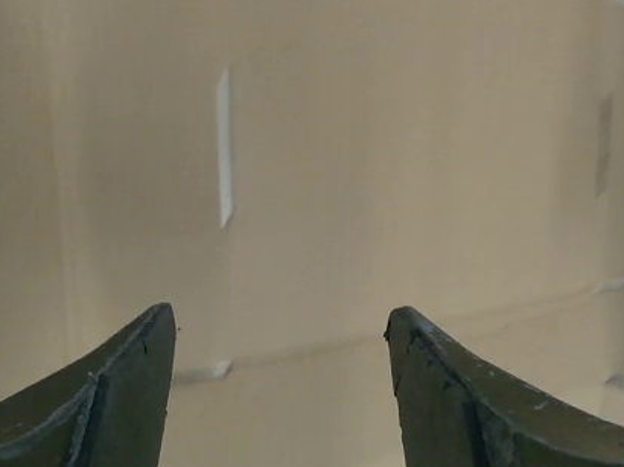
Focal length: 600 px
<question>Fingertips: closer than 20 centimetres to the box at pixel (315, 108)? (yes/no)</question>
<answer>Yes.</answer>
